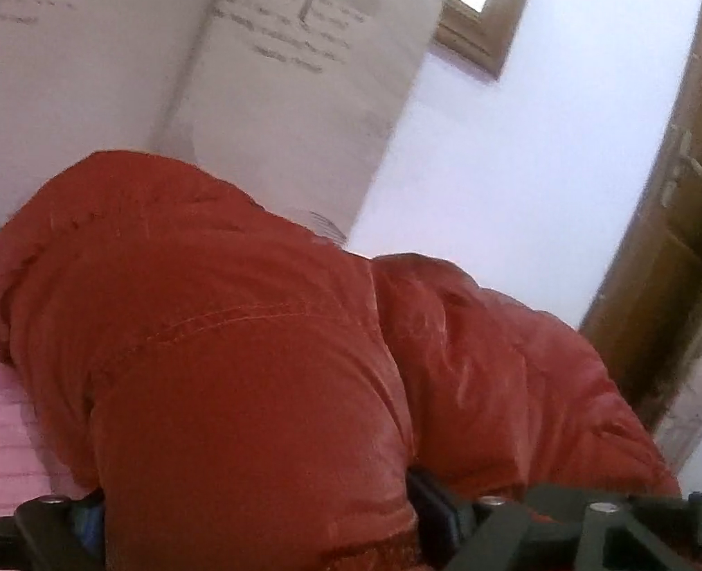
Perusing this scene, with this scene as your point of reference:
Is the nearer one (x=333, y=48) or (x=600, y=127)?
(x=333, y=48)

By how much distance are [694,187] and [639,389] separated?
1.821ft

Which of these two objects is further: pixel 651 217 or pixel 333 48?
pixel 651 217

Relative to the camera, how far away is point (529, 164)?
695 mm

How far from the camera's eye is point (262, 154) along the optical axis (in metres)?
0.49

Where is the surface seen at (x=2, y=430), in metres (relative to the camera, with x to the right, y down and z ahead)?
(-0.186, 0.074, 0.221)

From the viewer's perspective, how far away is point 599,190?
2.601 ft

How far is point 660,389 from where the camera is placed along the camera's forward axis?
3.701ft

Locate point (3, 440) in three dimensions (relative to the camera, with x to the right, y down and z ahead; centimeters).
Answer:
(-18.2, 7.8, 21.6)

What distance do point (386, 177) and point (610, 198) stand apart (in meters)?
0.47

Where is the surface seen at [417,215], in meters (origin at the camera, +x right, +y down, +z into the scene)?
(0.085, -0.090, 0.651)

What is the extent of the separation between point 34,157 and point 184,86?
0.15 m

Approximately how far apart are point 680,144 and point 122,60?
976mm

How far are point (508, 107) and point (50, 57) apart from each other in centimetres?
53.4

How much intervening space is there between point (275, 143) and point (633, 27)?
62.5cm

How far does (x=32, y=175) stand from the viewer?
390 mm

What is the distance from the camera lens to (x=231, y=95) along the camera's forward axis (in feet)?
1.43

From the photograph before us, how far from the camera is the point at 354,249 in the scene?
633 millimetres

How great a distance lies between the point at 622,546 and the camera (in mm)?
78

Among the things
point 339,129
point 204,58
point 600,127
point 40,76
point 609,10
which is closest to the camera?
point 40,76

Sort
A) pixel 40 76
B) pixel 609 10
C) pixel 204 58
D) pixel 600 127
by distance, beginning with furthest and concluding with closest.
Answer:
pixel 600 127 → pixel 609 10 → pixel 204 58 → pixel 40 76

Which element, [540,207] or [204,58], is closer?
[204,58]

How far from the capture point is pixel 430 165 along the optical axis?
24.58 inches
